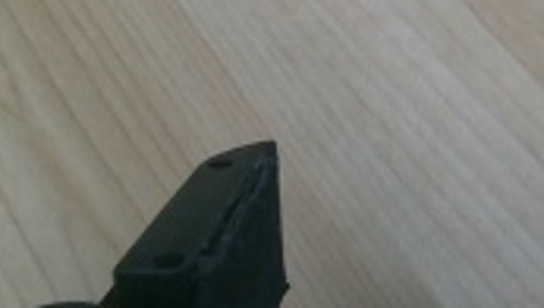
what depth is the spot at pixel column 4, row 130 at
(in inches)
About 5.6 in.
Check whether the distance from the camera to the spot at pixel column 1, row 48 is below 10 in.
yep
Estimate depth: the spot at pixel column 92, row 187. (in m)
Somewhere near 0.140 m.
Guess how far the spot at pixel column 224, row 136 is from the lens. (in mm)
Around 145 mm.
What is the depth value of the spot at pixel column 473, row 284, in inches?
The camera is 5.4 in from the spot at pixel column 473, row 284.
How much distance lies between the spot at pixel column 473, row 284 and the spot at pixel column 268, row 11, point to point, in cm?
Just about 7.5 cm.
